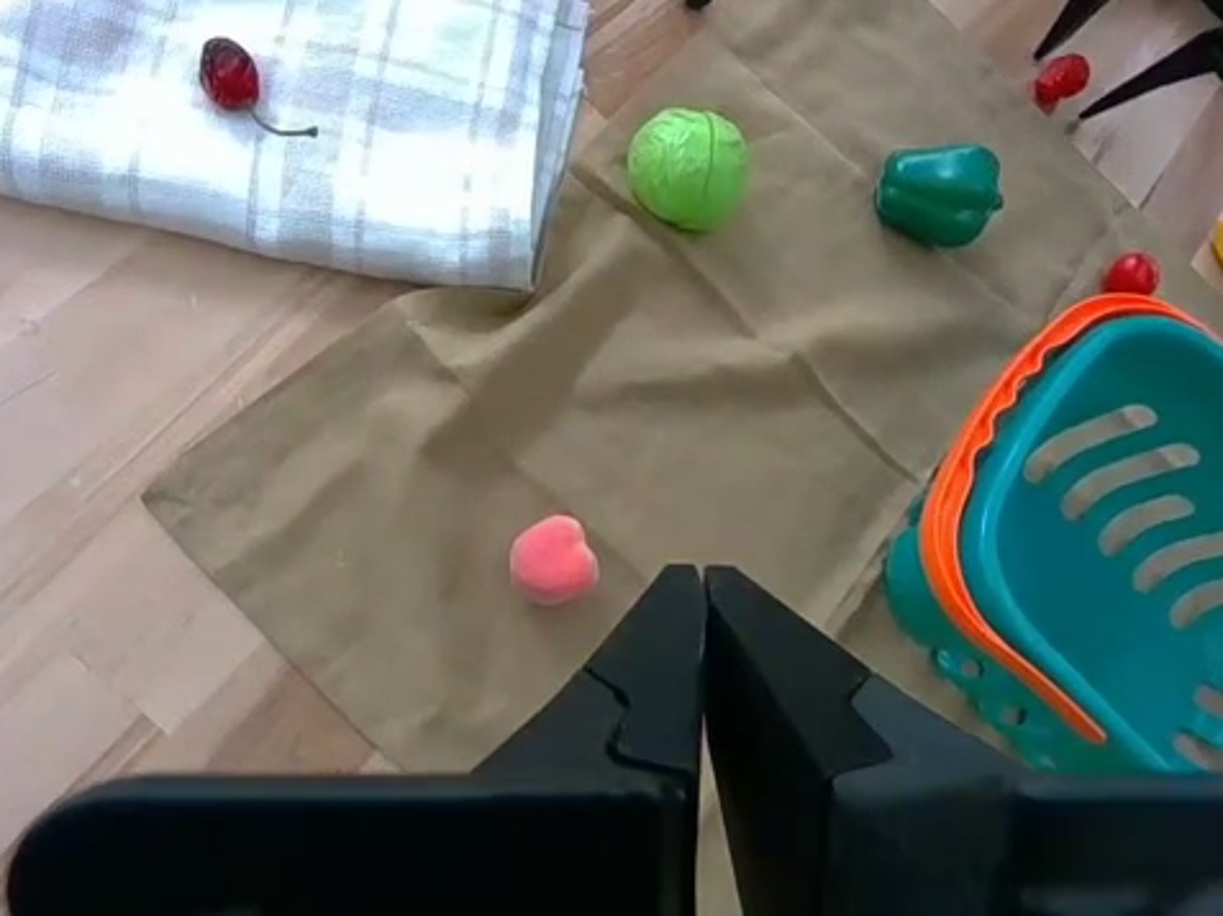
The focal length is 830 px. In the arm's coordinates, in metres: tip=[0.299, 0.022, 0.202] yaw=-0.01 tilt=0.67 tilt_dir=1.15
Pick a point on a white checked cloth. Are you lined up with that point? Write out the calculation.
White checked cloth: at (26, 93)
Where the gripper would land if lowered vertically: (497, 655)
Offset right in the image ~ -0.171 m
Offset up in the image ~ 0.184 m
Image right, in the arm's axes = (cos(yaw), sin(yaw)) = (cos(-0.01), sin(-0.01)) = (1.000, -0.010)
Image up, in the arm's axes = (-sin(yaw), cos(yaw)) = (0.010, 1.000)
Move = offset right * image right + offset up * image up = -0.171 * (1.000, -0.010) + 0.184 * (0.010, 1.000) = (-0.169, 0.186) m
New position = tip + move = (0.299, 0.022) + (-0.169, 0.186) = (0.130, 0.208) m
Distance to move = sqrt((-0.169)**2 + 0.186**2) = 0.251 m
Lined up (within 0.02 m)? 0.251 >= 0.02, so no
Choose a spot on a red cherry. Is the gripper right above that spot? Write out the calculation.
Red cherry: at (232, 88)
Where the gripper would land if lowered vertically: (497, 655)
Offset right in the image ~ -0.107 m
Offset up in the image ~ 0.197 m
Image right, in the arm's axes = (cos(yaw), sin(yaw)) = (cos(-0.01), sin(-0.01)) = (1.000, -0.010)
Image up, in the arm's axes = (-sin(yaw), cos(yaw)) = (0.010, 1.000)
Move = offset right * image right + offset up * image up = -0.107 * (1.000, -0.010) + 0.197 * (0.010, 1.000) = (-0.105, 0.198) m
New position = tip + move = (0.299, 0.022) + (-0.105, 0.198) = (0.194, 0.220) m
Distance to move = sqrt((-0.105)**2 + 0.198**2) = 0.224 m
Lined up (within 0.02 m)? 0.224 >= 0.02, so no
